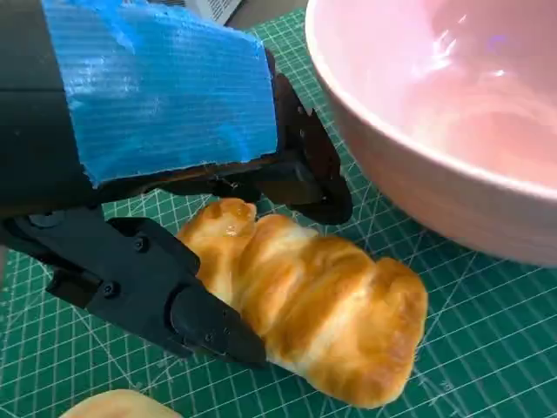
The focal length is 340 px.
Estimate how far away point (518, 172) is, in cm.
17.7
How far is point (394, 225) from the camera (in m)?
0.180
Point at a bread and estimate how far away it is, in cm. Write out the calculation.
Position in the image: (313, 305)
Endpoints: (269, 360), (323, 235)
Size in the image = √((323 − 269)² + (360 − 235)²) = 136 px
Physical size ≈ 5.5 cm
Depth = focal length × physical size / size in the image = 340 × 5.5 / 136 = 13.8 cm
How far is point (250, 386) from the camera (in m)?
0.152
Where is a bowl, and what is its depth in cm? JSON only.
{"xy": [435, 131], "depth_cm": 19.9}
